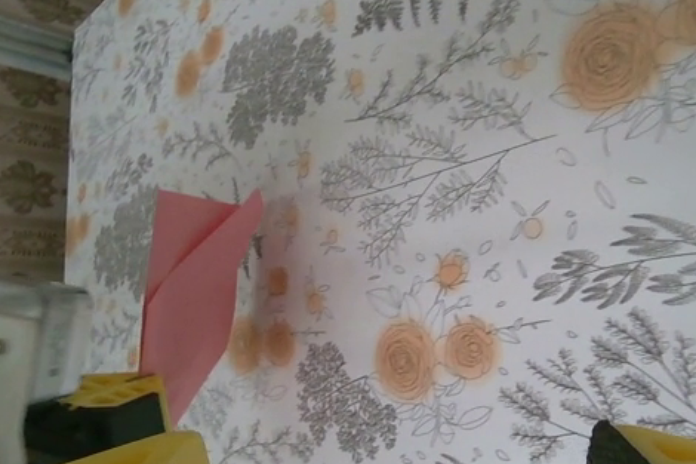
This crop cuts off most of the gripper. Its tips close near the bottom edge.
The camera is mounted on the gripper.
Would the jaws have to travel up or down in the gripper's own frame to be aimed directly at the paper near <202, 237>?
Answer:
Down.
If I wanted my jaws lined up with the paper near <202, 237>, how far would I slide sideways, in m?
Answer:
0.107 meters left.
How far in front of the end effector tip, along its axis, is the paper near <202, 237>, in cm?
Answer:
Approximately 22.2 centimeters.
